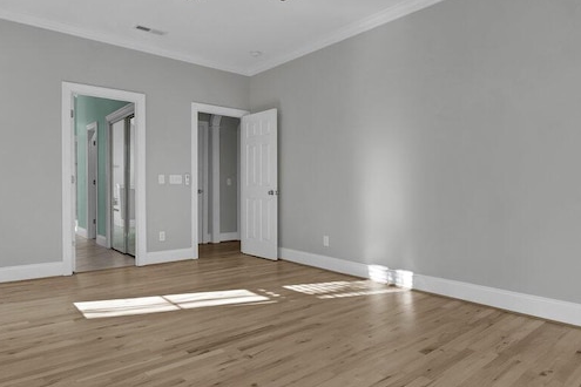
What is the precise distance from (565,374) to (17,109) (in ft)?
17.8

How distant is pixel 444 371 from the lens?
2.21 metres

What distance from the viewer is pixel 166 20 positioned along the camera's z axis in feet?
14.6

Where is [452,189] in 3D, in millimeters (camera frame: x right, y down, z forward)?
(1539, -39, 3695)

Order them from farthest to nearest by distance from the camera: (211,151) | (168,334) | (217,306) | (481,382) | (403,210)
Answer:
(211,151) > (403,210) > (217,306) > (168,334) > (481,382)

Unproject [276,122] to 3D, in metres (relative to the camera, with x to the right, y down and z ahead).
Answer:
(-0.20, -1.02, 5.58)

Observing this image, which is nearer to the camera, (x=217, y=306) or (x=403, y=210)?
(x=217, y=306)

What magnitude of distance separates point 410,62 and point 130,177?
4.45 meters

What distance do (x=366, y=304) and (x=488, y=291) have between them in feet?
3.50

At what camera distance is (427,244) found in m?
3.89

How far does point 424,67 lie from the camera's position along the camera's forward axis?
3.91m

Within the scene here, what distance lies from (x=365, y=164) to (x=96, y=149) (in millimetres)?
5601

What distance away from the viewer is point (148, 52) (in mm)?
5275

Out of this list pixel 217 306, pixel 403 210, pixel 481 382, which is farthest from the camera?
pixel 403 210

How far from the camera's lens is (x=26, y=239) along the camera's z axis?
442cm

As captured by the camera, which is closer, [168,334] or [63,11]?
[168,334]

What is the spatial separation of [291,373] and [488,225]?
226cm

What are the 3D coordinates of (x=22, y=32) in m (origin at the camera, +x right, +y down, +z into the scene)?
(-3.00, -1.81, 4.37)

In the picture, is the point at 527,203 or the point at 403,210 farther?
the point at 403,210

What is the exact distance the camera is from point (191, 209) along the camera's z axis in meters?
5.72

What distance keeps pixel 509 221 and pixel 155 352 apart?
9.63 feet

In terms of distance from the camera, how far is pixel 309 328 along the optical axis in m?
2.89

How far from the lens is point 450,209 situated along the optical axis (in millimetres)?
3711
